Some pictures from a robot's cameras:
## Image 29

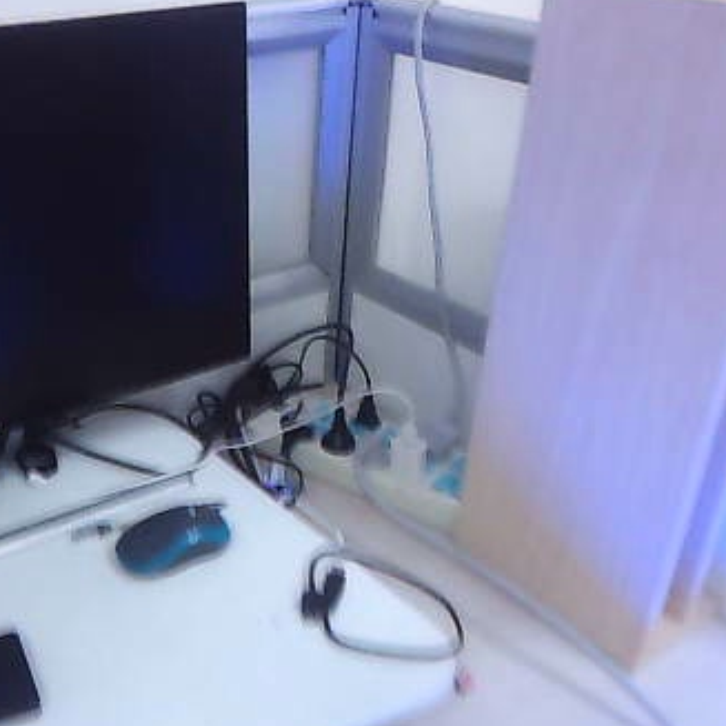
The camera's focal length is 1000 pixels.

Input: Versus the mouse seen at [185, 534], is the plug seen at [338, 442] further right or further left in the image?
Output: Right
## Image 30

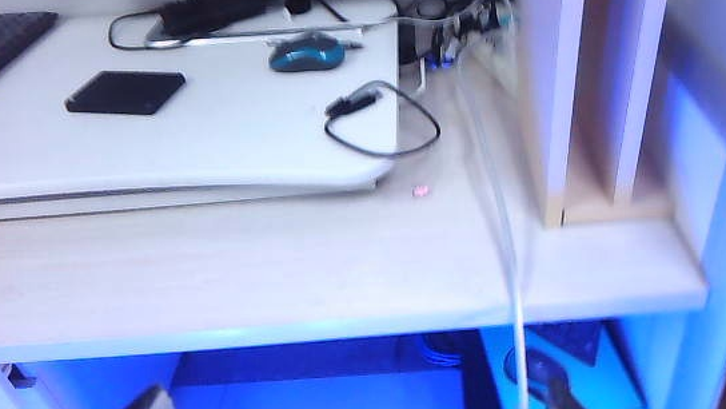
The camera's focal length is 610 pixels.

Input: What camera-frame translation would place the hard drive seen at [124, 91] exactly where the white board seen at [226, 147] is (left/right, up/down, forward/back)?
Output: Right by 15.8 centimetres, down by 6.9 centimetres, back by 11.1 centimetres
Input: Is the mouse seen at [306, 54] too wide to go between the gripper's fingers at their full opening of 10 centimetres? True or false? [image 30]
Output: False
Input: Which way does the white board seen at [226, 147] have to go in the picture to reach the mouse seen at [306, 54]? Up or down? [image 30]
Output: Up
